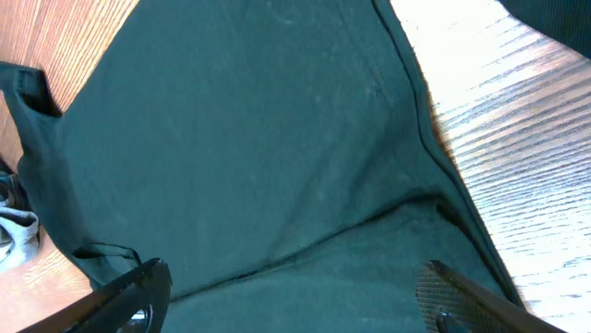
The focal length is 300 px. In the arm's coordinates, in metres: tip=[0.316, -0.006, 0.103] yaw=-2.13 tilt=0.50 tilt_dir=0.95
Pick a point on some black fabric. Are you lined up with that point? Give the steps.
Black fabric: pixel (238, 155)
Where the gripper would land: (380, 159)
Offset right in the picture ≈ -0.113 m
Offset up in the picture ≈ -0.019 m
Picture right, in the arm's axes = (cos(yaw), sin(yaw)) = (cos(-2.13), sin(-2.13)) = (-0.531, -0.848)
Picture up, in the arm's axes = (-sin(yaw), cos(yaw)) = (0.848, -0.531)
Move = offset right * picture right + offset up * picture up = -0.113 * (-0.531, -0.848) + (-0.019) * (0.848, -0.531) = (0.044, 0.106) m
Target = tip + move = (0.316, -0.006) + (0.044, 0.106) = (0.360, 0.100) m
Length of the move = sqrt(0.044^2 + 0.106^2) = 0.115 m
Lined up (within 0.02 m)? 0.115 >= 0.02, so no
